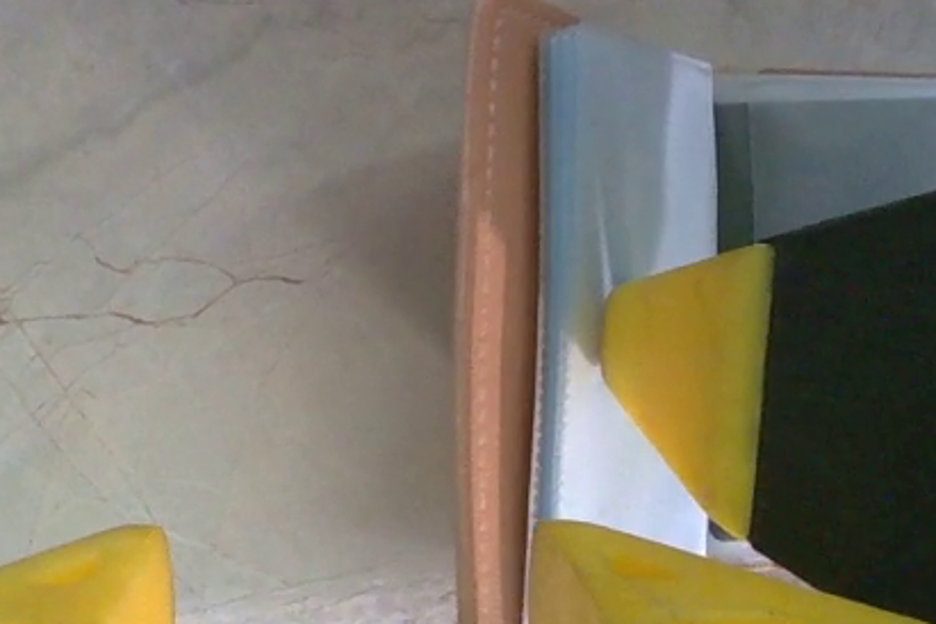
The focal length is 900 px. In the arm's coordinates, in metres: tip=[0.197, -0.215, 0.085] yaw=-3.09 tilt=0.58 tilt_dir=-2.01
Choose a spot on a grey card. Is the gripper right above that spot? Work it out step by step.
Grey card: at (846, 151)
Going straight down, the gripper lands at: (232, 451)
Offset right in the picture ≈ 0.116 m
Offset up in the picture ≈ 0.055 m
Picture right, in the arm's axes = (cos(yaw), sin(yaw)) = (cos(-3.09), sin(-3.09)) = (-0.999, -0.052)
Picture up, in the arm's axes = (-sin(yaw), cos(yaw)) = (0.052, -0.999)
Move = offset right × picture right + offset up × picture up = 0.116 × (-0.999, -0.052) + 0.055 × (0.052, -0.999) = (-0.113, -0.061) m
Target = tip + move = (0.197, -0.215) + (-0.113, -0.061) = (0.084, -0.276) m
Length of the move = √((-0.113)² + (-0.061)²) = 0.128 m
Lined up (within 0.02 m)? 0.128 ≥ 0.02, so no
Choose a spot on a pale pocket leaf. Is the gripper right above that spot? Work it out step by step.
Pale pocket leaf: at (618, 208)
Going straight down, the gripper lands at: (232, 451)
Offset right in the picture ≈ 0.051 m
Offset up in the picture ≈ 0.040 m
Picture right, in the arm's axes = (cos(yaw), sin(yaw)) = (cos(-3.09), sin(-3.09)) = (-0.999, -0.052)
Picture up, in the arm's axes = (-sin(yaw), cos(yaw)) = (0.052, -0.999)
Move = offset right × picture right + offset up × picture up = 0.051 × (-0.999, -0.052) + 0.040 × (0.052, -0.999) = (-0.049, -0.043) m
Target = tip + move = (0.197, -0.215) + (-0.049, -0.043) = (0.148, -0.258) m
Length of the move = √((-0.049)² + (-0.043)²) = 0.065 m
Lined up (within 0.02 m)? 0.065 ≥ 0.02, so no
